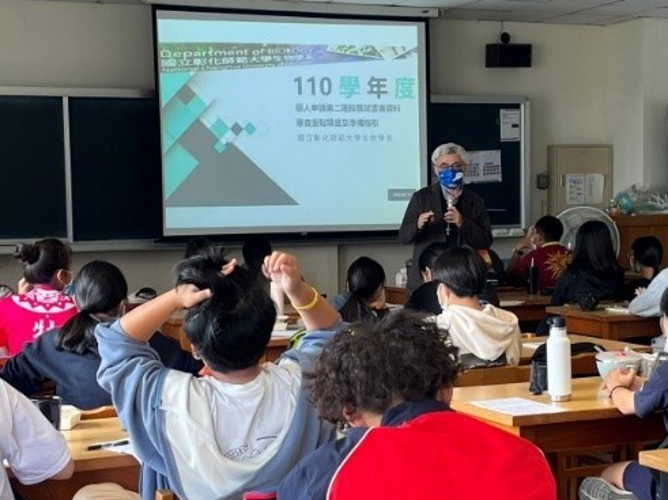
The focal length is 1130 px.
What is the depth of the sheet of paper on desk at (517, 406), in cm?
352.1
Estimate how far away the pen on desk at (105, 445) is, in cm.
310.4
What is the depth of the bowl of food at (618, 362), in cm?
381.2
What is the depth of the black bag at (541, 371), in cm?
374.8
